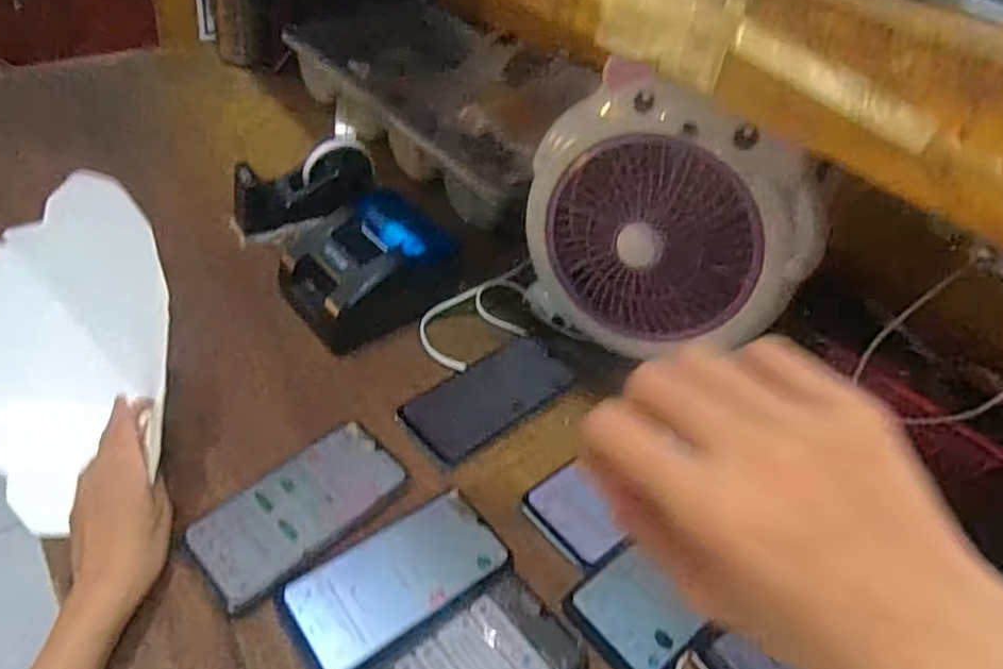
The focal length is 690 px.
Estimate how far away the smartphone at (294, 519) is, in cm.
52.9
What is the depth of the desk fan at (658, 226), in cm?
60.5
